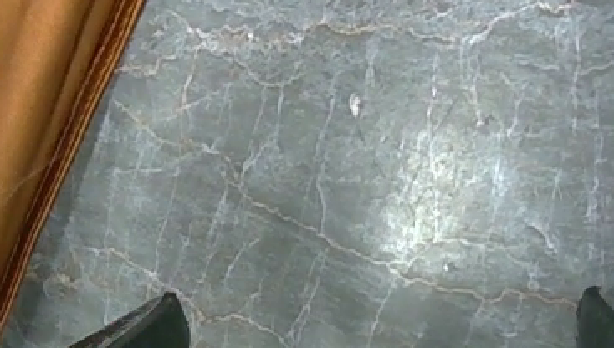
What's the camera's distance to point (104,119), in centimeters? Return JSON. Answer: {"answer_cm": 21.9}
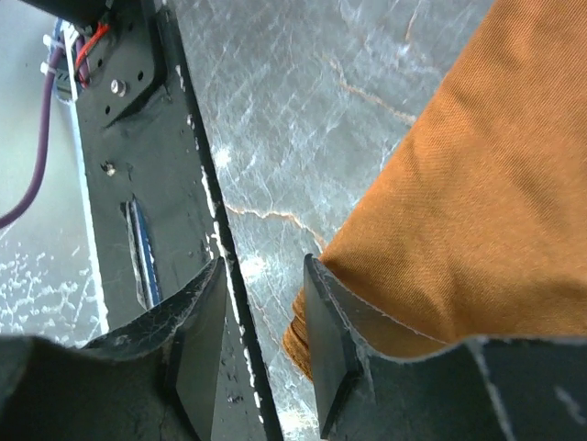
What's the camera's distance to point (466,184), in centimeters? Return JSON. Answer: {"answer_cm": 13.4}
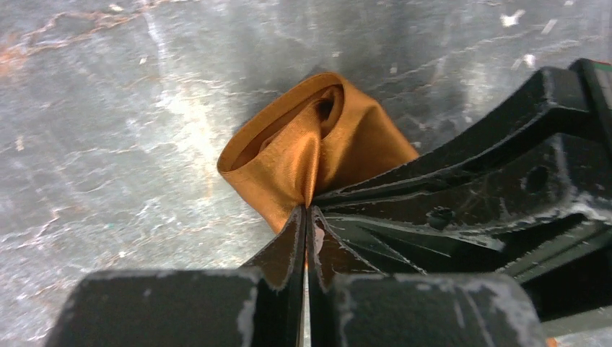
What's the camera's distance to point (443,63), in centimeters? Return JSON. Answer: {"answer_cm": 15.8}
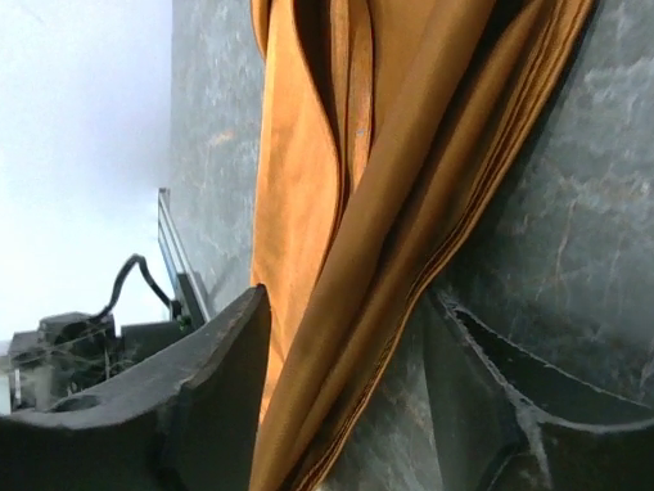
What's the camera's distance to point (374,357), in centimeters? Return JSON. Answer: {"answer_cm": 16.8}
